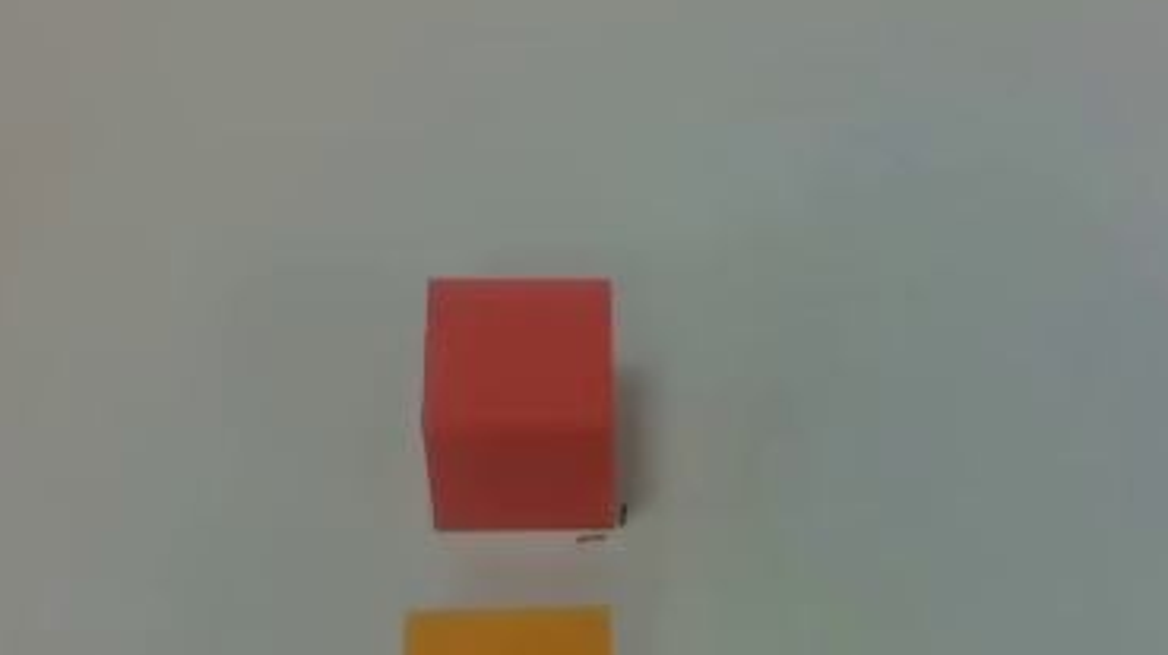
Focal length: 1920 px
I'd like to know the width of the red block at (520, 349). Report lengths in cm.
The real-world width of the red block at (520, 349) is close to 4.0 centimeters.
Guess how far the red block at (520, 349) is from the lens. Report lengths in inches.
The depth of the red block at (520, 349) is 16.5 inches.
